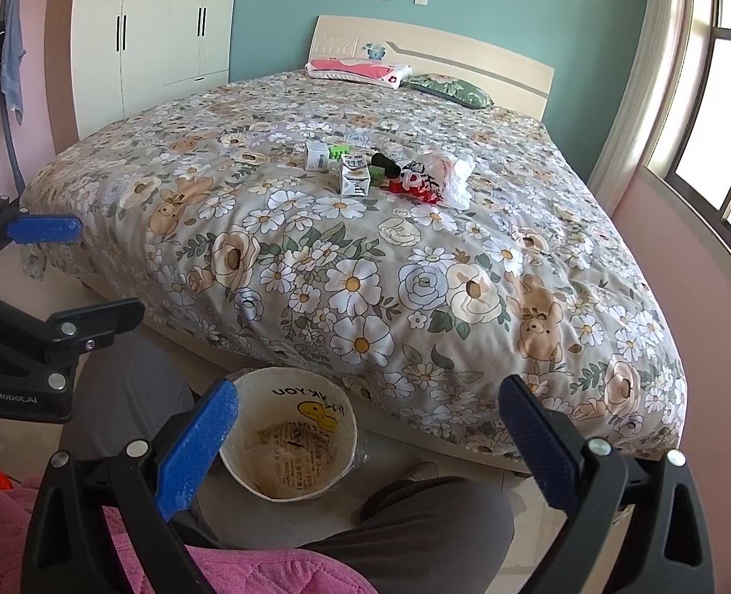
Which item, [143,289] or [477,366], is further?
[143,289]

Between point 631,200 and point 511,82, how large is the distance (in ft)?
3.69

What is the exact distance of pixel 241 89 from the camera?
1276 mm

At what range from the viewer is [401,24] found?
165.9 cm

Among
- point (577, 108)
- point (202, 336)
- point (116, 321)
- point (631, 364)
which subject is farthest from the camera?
point (577, 108)

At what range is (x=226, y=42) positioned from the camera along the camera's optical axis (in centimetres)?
198.6

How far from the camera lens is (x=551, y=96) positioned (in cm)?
167.8

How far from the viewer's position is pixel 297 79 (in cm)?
161.6

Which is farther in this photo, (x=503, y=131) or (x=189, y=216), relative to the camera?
(x=503, y=131)

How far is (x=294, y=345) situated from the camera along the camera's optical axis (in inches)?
17.49

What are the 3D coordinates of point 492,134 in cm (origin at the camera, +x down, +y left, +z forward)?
(-69.2, -54.4, 117.1)

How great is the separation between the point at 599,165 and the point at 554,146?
679 mm

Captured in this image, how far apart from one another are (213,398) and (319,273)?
323 millimetres

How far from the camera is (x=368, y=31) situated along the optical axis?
5.721 feet

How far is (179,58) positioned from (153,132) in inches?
70.21

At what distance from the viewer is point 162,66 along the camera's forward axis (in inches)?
61.07

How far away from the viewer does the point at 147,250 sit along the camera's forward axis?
17.17 inches

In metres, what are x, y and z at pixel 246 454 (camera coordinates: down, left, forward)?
(0.326, 0.246, 0.577)

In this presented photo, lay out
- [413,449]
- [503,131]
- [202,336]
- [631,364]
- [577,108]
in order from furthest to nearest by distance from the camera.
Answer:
[577,108]
[503,131]
[413,449]
[202,336]
[631,364]

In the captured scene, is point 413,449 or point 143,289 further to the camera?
point 413,449

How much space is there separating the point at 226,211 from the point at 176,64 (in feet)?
7.89

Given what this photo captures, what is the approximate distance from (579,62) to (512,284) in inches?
91.50

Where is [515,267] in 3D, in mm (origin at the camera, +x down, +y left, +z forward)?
(-45, -231, 458)
